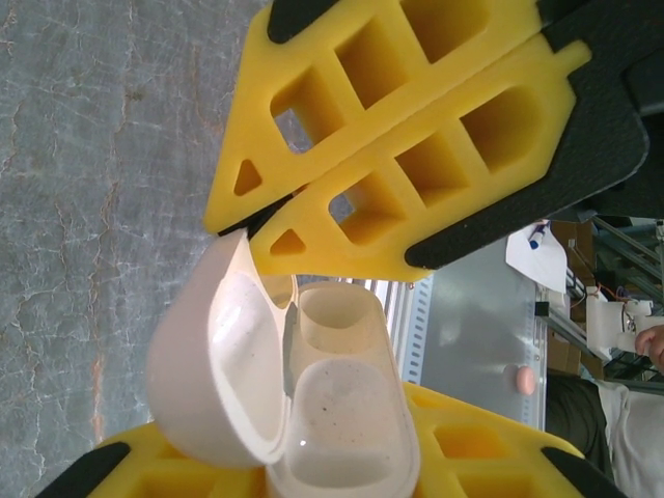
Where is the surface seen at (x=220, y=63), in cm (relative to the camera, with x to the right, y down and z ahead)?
(-8.7, -15.2, 33.1)

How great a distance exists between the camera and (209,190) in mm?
314

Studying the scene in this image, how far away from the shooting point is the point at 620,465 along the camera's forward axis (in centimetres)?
89.5

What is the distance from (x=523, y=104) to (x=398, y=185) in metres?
0.022

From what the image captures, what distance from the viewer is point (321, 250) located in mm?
72

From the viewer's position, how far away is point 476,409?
0.236 ft

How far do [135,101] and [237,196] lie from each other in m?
0.256

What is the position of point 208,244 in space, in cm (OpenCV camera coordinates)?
(-9.0, -0.4, 30.8)

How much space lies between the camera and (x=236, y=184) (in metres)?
0.070

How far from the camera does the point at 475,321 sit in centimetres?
61.8

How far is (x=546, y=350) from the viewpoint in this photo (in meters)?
0.831

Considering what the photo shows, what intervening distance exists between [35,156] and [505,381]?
0.702 m

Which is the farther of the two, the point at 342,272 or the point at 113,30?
the point at 113,30

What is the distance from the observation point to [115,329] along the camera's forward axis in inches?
10.11

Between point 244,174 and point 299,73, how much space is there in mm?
19

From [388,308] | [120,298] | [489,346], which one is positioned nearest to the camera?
[120,298]

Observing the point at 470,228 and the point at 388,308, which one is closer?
the point at 470,228
